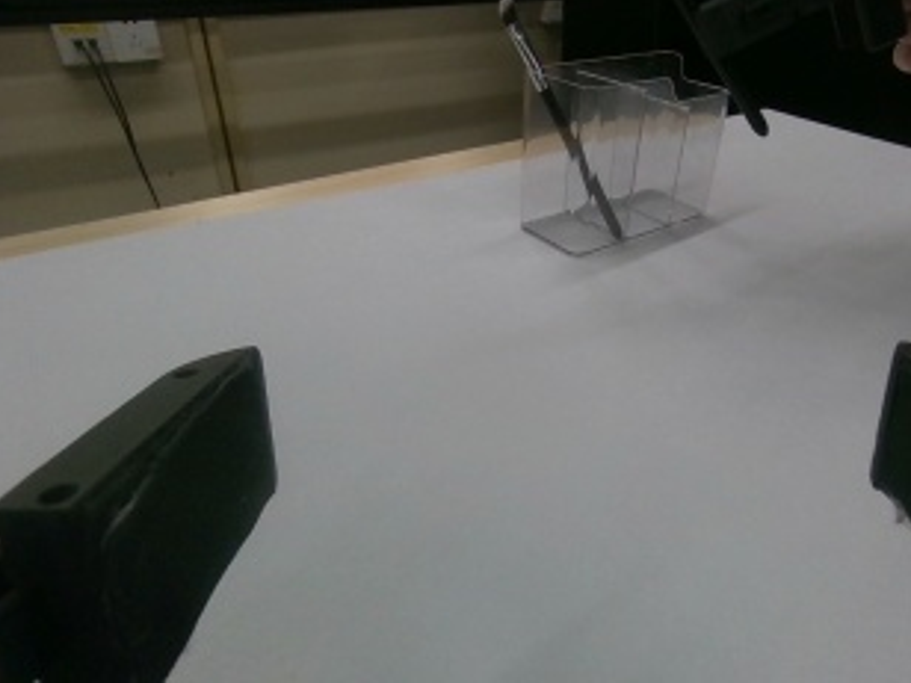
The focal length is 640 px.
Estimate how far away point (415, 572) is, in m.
0.201
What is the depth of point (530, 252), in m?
0.395
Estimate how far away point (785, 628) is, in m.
0.188
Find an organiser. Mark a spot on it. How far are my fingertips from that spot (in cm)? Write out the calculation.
Where the fingertips would meet: pixel (564, 371), depth ≈ 11.4 cm
Organiser: pixel (646, 113), depth ≈ 36.8 cm
Forward = object depth - fingertip depth = 36.8 - 11.4 = 25.4 cm
Right of the fingertips ≈ 6.9 cm
Down from the fingertips ≈ -13.1 cm
Distance = √(forward² + right² + down²) = √(25.4² + 6.9² + (-13.1)²) = 29.4 cm
